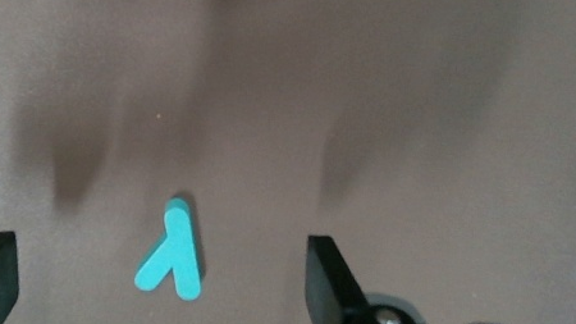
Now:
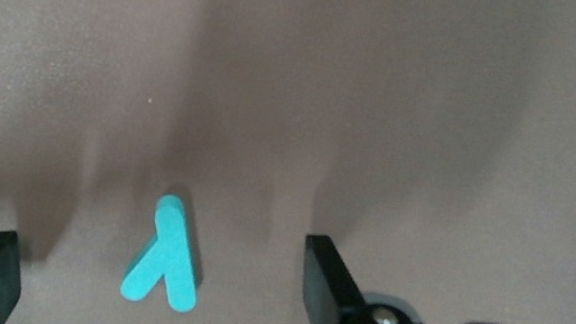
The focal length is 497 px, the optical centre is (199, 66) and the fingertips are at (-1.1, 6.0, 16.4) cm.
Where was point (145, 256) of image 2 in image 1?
[155, 251]
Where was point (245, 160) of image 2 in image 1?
[243, 167]
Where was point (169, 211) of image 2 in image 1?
[177, 213]
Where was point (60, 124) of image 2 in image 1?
[79, 137]
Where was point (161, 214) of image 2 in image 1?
[170, 215]
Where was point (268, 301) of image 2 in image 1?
[268, 290]
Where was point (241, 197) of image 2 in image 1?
[240, 199]
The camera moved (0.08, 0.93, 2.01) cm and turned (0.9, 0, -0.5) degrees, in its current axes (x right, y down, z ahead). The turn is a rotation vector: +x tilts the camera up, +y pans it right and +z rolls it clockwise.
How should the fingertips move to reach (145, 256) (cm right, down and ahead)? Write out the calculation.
Match in image 1: (155, 251)
Lens distortion: small
With the camera's turn undone = (155, 251) rotated by (-0.9, 0, 0.5) degrees = (153, 260)
Shift in x = 153 - 145 = 8 px, too small to triangulate
Estimated depth: about 14.9 cm
Right of the camera = (x - centre x) * depth / focal length = (145 - 199) * 14.9 / 497 = -1.6 cm
Down from the camera = (y - centre y) * depth / focal length = (256 - 66) * 14.9 / 497 = 5.7 cm
From the fingertips = (right, down, depth) - fingertips = (-1.6, 5.7, 14.9) - (-1.1, 6.0, 16.4) = (-0.5, -0.3, -1.5) cm
Is that point where the fingertips would close? yes
